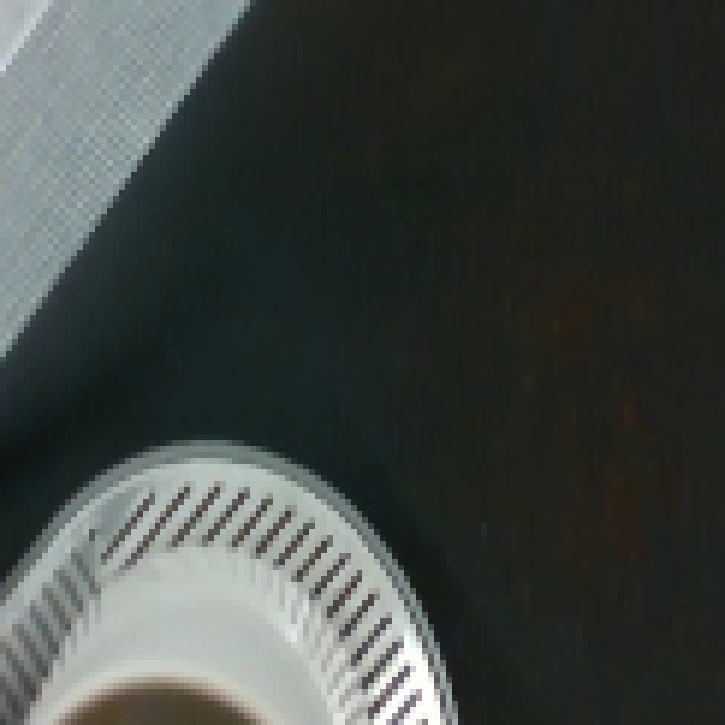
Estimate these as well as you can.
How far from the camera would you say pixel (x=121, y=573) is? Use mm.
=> 419 mm, roughly.
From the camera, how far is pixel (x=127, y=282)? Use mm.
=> Roughly 441 mm.
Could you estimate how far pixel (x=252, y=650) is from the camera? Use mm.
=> The depth is 369 mm.
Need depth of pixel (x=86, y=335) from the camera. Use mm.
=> It's roughly 442 mm from the lens.
